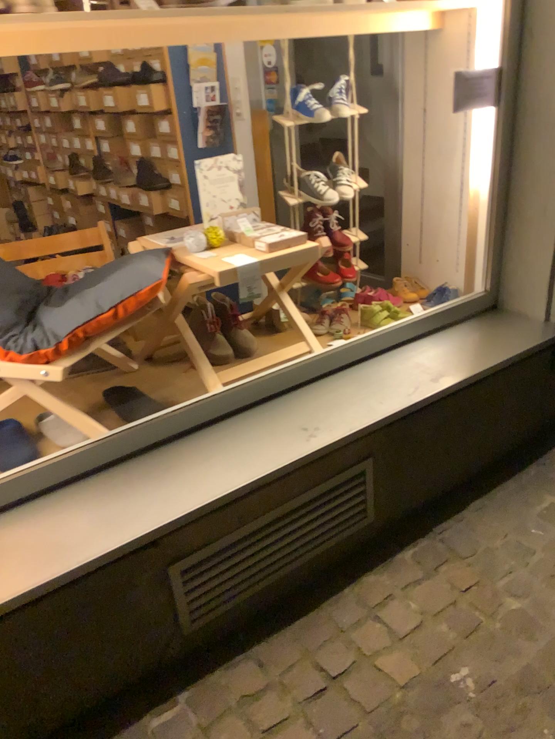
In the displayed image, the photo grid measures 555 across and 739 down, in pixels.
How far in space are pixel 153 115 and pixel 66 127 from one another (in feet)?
3.81

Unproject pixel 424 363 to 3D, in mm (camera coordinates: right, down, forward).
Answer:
(465, 7, 1906)

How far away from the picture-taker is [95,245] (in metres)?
2.62

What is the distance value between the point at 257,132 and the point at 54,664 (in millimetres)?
2596

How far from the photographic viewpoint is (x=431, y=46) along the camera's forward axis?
6.96ft

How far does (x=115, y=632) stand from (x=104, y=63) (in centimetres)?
302

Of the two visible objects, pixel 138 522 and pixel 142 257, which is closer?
pixel 138 522

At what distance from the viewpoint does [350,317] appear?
7.40ft

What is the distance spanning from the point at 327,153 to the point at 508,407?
151 centimetres

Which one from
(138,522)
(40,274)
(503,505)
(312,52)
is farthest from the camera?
(312,52)

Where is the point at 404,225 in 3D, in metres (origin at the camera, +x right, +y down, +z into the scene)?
(0.52, -0.55, 2.45)

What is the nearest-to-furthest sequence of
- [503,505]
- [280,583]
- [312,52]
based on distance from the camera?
[280,583], [503,505], [312,52]

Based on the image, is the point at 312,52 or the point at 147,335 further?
the point at 312,52

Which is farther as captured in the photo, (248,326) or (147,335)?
(248,326)

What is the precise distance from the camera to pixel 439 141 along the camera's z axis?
2.24 meters

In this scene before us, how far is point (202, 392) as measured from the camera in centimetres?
176

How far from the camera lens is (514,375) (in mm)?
2002

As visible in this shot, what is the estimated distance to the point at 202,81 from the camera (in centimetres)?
299

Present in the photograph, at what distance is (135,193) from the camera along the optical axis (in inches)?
136

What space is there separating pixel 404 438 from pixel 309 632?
0.58m

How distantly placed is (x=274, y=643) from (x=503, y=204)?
1.60 metres

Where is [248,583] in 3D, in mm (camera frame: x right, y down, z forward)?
(-72, 575, 1579)

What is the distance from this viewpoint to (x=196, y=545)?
143cm
